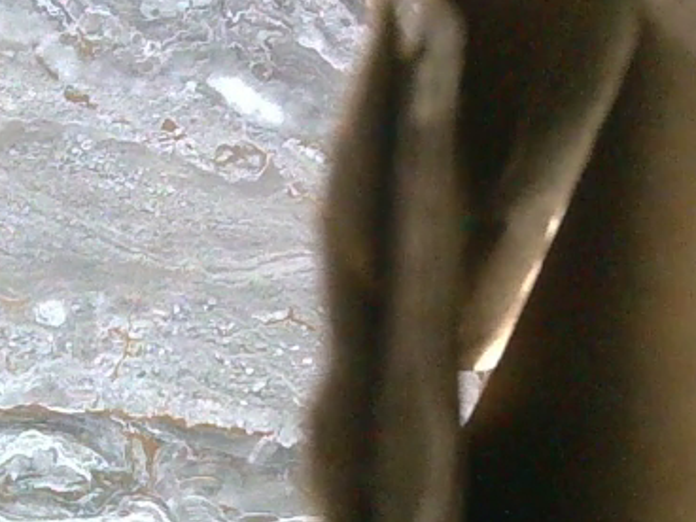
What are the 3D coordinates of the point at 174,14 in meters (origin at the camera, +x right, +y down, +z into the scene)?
(-0.068, -0.098, 0.317)

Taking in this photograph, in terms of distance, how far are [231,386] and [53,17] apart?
156 millimetres

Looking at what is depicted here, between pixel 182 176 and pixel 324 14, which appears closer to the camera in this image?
pixel 182 176

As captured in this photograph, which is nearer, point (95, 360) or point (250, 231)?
point (95, 360)

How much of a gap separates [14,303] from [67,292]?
0.71 inches

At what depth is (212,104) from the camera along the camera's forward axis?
0.319m

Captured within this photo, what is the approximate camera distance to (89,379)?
29.7cm

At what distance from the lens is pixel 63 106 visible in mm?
302

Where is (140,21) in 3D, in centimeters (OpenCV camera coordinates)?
(-8.0, -9.3, 31.3)

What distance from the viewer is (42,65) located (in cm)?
30.1

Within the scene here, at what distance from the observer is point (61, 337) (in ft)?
0.968

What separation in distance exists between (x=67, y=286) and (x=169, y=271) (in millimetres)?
37

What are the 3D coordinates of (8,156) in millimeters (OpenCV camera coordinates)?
(-123, -38, 295)

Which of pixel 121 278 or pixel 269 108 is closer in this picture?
pixel 121 278

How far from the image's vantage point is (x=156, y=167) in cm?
31.0

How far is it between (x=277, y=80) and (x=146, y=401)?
14.3 cm

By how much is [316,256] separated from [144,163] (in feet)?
0.252

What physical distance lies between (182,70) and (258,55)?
1.25 inches

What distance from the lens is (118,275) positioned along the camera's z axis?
0.303 meters

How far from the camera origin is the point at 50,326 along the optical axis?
0.965 feet

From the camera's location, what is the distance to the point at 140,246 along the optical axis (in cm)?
30.6
